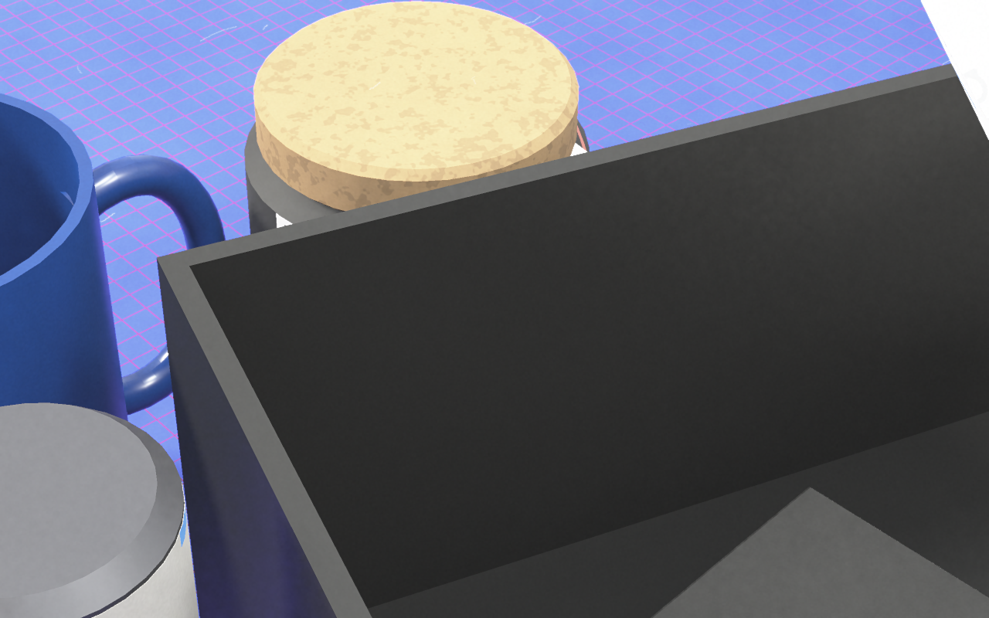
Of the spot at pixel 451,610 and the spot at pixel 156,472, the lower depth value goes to the spot at pixel 156,472.
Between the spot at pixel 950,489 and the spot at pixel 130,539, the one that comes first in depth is the spot at pixel 130,539.
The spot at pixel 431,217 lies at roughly 40.2 cm from the camera.
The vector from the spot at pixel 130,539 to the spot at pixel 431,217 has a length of 12.0 cm.
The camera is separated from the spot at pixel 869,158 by 44.7 cm.
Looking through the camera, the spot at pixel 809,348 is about 48.0 cm away.
